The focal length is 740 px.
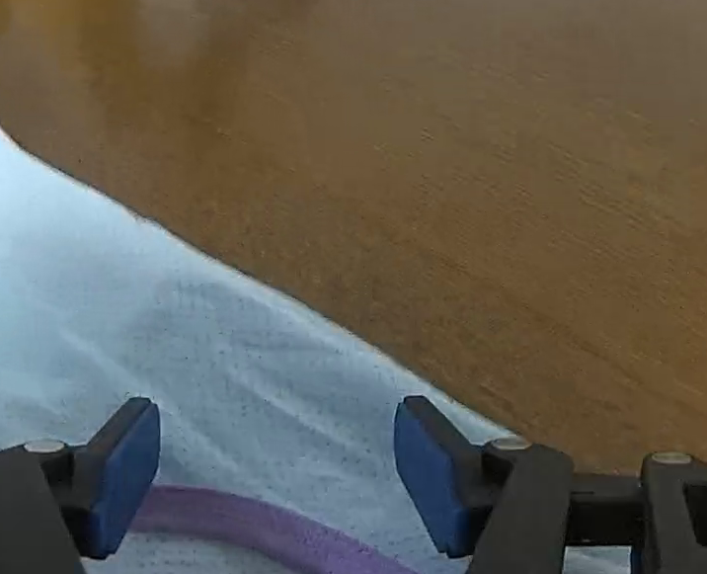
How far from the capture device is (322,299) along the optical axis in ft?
0.76

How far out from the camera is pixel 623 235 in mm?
245

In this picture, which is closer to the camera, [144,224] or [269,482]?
[269,482]

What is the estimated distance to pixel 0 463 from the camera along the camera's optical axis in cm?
8.5

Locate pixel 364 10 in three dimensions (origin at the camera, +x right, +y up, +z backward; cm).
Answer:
(0.8, 15.7, -40.0)

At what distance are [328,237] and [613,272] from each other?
9.7 cm

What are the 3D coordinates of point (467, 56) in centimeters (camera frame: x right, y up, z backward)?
(5.8, 11.2, -34.9)

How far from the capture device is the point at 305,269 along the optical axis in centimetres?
24.1

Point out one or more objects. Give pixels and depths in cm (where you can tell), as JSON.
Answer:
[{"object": "light blue garment", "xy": [83, 298], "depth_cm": 22.5}, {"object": "purple band", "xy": [280, 545]}, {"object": "brown table", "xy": [478, 121], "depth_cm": 30.5}]

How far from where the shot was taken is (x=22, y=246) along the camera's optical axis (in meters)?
0.25

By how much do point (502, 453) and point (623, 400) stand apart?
4.36 inches

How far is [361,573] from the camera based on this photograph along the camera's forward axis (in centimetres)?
15.7

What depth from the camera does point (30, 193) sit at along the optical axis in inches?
10.65

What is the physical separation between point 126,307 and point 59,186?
0.08 meters

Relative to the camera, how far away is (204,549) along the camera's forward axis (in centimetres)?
16.3

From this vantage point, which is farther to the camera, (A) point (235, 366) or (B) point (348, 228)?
(B) point (348, 228)

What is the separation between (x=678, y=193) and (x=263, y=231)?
0.514 feet

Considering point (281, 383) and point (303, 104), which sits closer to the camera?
point (281, 383)
